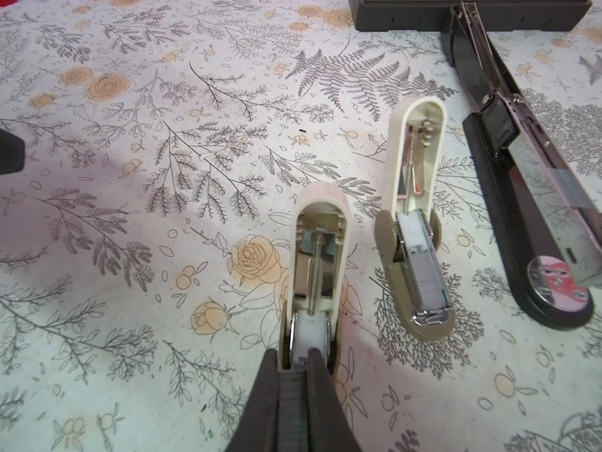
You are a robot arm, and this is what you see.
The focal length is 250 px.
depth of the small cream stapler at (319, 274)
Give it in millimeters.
102
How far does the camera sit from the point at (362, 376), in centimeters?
12.6
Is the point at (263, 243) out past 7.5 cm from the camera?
yep
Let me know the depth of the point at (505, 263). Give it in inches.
6.0
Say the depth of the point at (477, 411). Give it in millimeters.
121
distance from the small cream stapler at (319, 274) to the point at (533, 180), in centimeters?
14.7
